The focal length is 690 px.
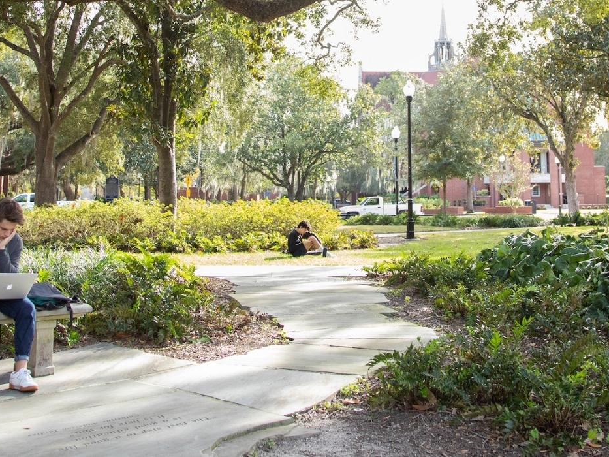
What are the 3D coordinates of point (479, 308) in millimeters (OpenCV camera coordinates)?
(1550, 707, 6040)

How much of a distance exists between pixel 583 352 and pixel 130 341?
3601mm

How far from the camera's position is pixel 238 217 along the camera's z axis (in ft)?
56.0

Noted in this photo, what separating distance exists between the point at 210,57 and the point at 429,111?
23.4 m

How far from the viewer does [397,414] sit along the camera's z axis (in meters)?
3.76

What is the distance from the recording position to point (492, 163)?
41.5 meters

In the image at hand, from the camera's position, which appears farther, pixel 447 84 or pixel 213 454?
pixel 447 84

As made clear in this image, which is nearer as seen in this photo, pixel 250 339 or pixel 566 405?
pixel 566 405

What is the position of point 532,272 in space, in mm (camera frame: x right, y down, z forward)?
(2453, 474, 7306)

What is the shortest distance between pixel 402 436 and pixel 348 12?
1369cm

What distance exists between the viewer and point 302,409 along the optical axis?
3.94 m

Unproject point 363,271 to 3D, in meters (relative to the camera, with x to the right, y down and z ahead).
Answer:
(0.92, 0.66, 10.58)

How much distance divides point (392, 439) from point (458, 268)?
5.12 meters

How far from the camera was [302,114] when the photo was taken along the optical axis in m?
41.1

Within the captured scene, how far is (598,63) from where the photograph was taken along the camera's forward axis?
19302mm

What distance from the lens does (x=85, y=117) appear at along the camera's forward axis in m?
26.4

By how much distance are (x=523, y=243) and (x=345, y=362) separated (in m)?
4.01

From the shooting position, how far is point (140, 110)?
14.1 meters

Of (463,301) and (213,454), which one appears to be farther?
(463,301)

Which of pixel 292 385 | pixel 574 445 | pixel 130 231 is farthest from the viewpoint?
pixel 130 231

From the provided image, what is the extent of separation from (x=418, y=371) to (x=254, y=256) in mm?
10177

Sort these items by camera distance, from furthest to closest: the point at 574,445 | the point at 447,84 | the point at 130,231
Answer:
the point at 447,84
the point at 130,231
the point at 574,445

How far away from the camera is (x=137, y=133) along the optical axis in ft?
49.0
